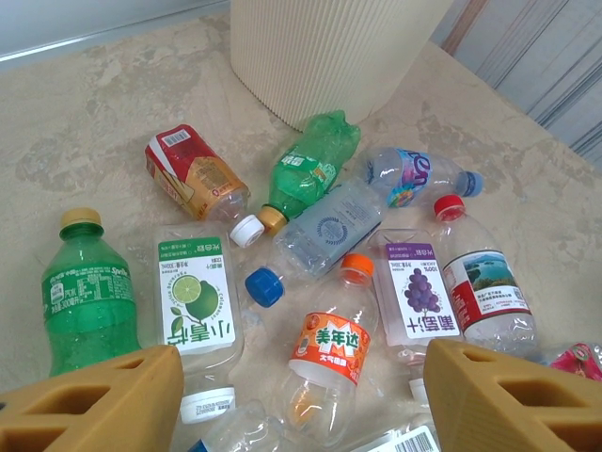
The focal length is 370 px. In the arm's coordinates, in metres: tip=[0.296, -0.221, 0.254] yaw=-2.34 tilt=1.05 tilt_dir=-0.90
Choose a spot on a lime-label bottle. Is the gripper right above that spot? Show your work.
Lime-label bottle: at (196, 301)
Going straight down, the gripper lands at: (239, 421)
Error right in the picture ~ -0.042 m
Error up in the picture ~ 0.083 m
Picture right, in the arm's axes = (cos(yaw), sin(yaw)) = (cos(-2.34), sin(-2.34)) = (-0.696, -0.718)
Picture up, in the arm's axes = (-sin(yaw), cos(yaw)) = (0.718, -0.696)
Move = error right * picture right + error up * picture up = -0.042 * (-0.696, -0.718) + 0.083 * (0.718, -0.696) = (0.089, -0.028) m
Target = tip + move = (0.296, -0.221) + (0.089, -0.028) = (0.385, -0.249) m
Length of the move = sqrt(0.089**2 + (-0.028)**2) = 0.093 m
Lined up (within 0.02 m)? 0.093 >= 0.02, so no
